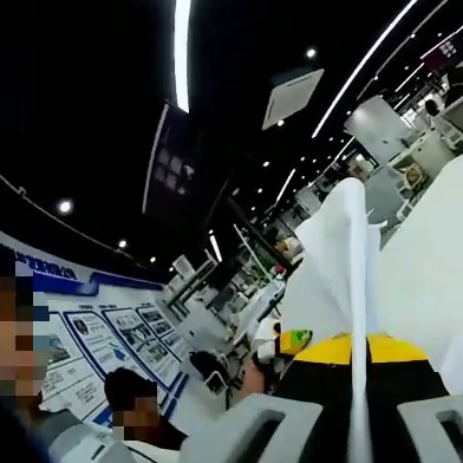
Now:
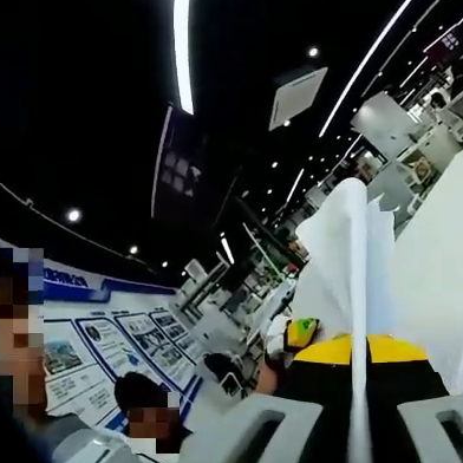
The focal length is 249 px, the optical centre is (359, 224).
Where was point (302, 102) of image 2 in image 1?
[297, 102]
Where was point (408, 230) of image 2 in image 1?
[397, 236]
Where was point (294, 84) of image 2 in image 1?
[290, 84]
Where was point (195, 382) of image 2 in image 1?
[180, 379]
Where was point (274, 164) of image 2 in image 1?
[265, 163]
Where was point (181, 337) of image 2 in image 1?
[167, 333]
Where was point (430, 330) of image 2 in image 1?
[414, 337]
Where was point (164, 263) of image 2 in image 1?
[152, 259]
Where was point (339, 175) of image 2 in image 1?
[330, 177]
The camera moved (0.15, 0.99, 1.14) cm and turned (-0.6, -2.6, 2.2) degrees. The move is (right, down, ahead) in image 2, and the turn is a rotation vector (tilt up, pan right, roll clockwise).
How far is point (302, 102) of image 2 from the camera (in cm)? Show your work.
In image 1: (297, 102)
Lens distortion: too large to triangulate
Depth by eye ≈ 340.0 cm
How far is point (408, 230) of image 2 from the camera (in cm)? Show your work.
In image 1: (397, 236)
Lens distortion: small
Corrected for the turn = (397, 236) rotated by (0.6, 2.6, -2.2) degrees = (409, 232)
Parallax in y = 232 - 230 = 2 px, too small to triangulate
Depth by eye ≈ 79.1 cm
